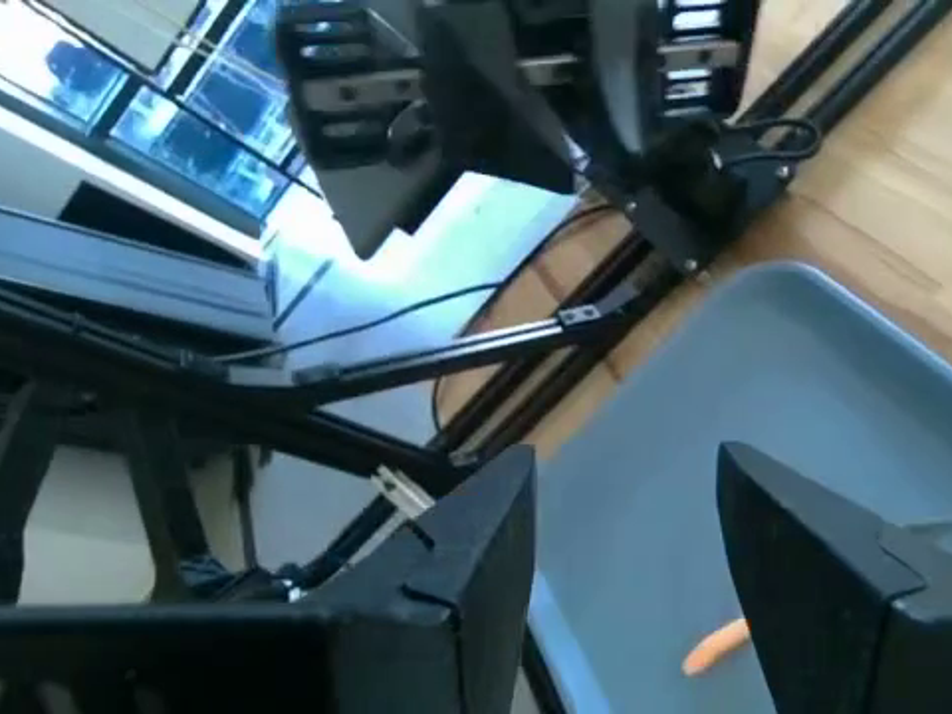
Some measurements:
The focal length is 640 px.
If the camera image were accidentally flipped horizontally once, which side of the gripper would the orange-tan handle near x=730, y=635 be on, right or left? -> left
To slip past the grey-blue tray near x=788, y=373 without contact, should the gripper travel along the left or right part of the frame? -> left
